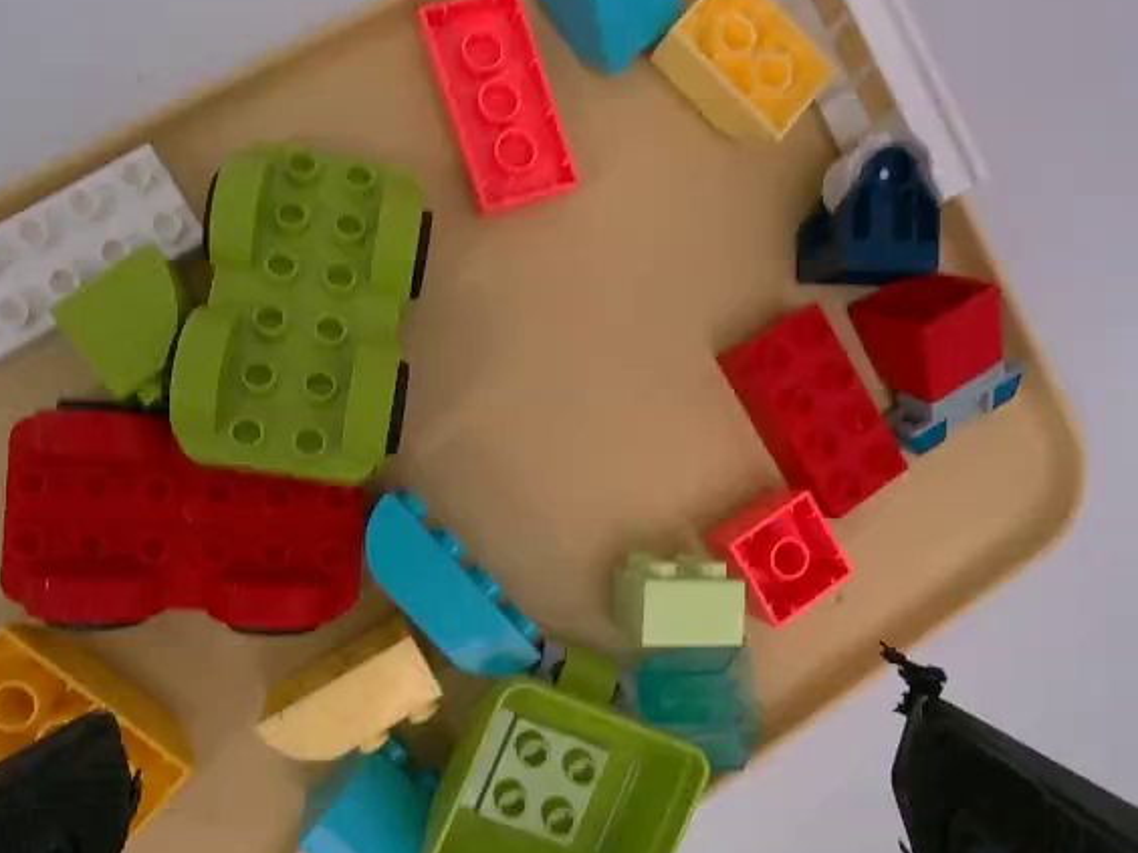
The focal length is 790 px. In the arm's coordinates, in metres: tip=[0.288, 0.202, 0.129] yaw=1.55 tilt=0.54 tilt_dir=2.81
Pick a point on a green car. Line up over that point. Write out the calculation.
Green car: at (293, 315)
Spot straight below the gripper: (433, 610)
Offset right in the picture ≈ -0.038 m
Offset up in the picture ≈ 0.081 m
Picture right, in the arm's axes = (cos(yaw), sin(yaw)) = (cos(1.55), sin(1.55)) = (0.021, 1.000)
Picture up, in the arm's axes = (-sin(yaw), cos(yaw)) = (-1.000, 0.021)
Move = offset right × picture right + offset up × picture up = -0.038 × (0.021, 1.000) + 0.081 × (-1.000, 0.021) = (-0.082, -0.036) m
Target = tip + move = (0.288, 0.202) + (-0.082, -0.036) = (0.206, 0.166) m
Distance to move = √((-0.082)² + (-0.036)²) = 0.090 m
Lined up before moving (within 0.02 m)? 0.090 ≥ 0.02, so no
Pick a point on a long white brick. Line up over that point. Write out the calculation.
Long white brick: at (25, 273)
Spot straight below the gripper: (433, 610)
Offset right in the picture ≈ -0.113 m
Offset up in the picture ≈ 0.096 m
Picture right, in the arm's axes = (cos(yaw), sin(yaw)) = (cos(1.55), sin(1.55)) = (0.021, 1.000)
Picture up, in the arm's axes = (-sin(yaw), cos(yaw)) = (-1.000, 0.021)
Move = offset right × picture right + offset up × picture up = -0.113 × (0.021, 1.000) + 0.096 × (-1.000, 0.021) = (-0.098, -0.111) m
Target = tip + move = (0.288, 0.202) + (-0.098, -0.111) = (0.190, 0.091) m
Distance to move = √((-0.098)² + (-0.111)²) = 0.148 m
Lined up before moving (within 0.02 m)? 0.148 ≥ 0.02, so no
